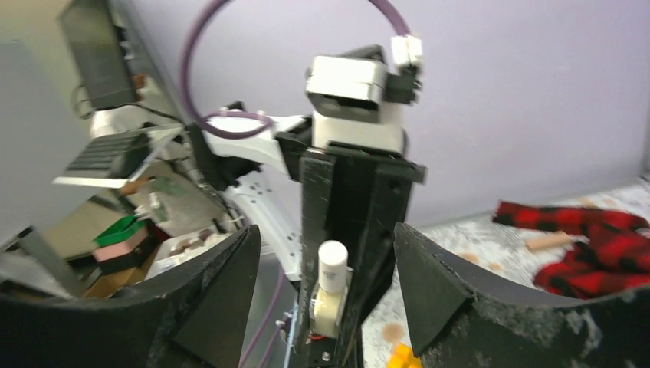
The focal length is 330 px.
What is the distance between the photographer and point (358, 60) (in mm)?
179

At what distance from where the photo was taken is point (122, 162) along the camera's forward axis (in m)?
0.71

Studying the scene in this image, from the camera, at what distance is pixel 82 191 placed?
2194 mm

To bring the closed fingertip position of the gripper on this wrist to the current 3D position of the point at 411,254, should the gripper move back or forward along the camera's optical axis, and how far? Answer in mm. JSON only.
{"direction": "back", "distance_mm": 30}

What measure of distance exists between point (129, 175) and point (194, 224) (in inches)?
14.40

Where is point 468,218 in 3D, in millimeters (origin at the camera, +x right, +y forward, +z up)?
(338, 794, -75)

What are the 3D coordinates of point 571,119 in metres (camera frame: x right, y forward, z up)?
(0.549, 0.740, 0.155)

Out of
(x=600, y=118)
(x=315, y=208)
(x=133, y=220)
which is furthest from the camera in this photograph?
(x=133, y=220)

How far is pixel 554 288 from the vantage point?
532mm

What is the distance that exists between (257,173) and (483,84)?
1.713 feet

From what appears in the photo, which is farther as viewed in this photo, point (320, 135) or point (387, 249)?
point (320, 135)

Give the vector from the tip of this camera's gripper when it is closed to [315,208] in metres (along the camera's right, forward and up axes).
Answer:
(-0.007, 0.066, 0.005)

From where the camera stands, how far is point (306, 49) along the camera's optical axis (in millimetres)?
698

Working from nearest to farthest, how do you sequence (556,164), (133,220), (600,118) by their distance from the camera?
(600,118)
(556,164)
(133,220)

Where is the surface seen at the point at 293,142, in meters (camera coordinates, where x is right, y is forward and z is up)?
(-0.036, 0.348, 0.048)

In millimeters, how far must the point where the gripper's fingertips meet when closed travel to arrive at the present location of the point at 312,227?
68

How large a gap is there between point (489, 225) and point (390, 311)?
1.024 ft

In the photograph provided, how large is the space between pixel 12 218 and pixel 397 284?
218.5cm

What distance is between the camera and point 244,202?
1.795ft

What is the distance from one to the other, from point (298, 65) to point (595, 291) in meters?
0.66

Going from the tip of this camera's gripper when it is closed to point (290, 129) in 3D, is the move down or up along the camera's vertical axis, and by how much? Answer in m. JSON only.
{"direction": "up", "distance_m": 0.085}

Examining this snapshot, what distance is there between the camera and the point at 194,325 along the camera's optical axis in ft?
0.26

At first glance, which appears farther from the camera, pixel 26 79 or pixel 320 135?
pixel 26 79

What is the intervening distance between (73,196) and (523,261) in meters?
2.52

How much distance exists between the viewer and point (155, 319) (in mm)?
62

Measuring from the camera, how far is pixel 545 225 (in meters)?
0.69

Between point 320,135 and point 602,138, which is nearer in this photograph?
point 320,135
